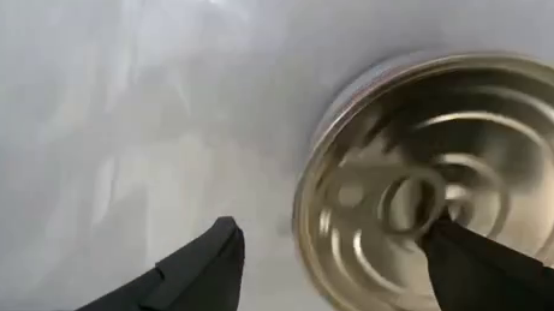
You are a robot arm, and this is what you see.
(1) Would you say point (552, 37) is behind point (168, 109), depth-wise, from the camera's view? Answer yes or no.
Solution: No.
(2) Along the viewing direction, how far away is point (531, 271)?
Solution: ~6.7cm.
(3) How far off is point (434, 274) from whoever took this picture?
Solution: ~9.6cm.
(4) Which object, point (28, 189) or point (195, 69), has more distance to the camera?
Solution: Point (28, 189).
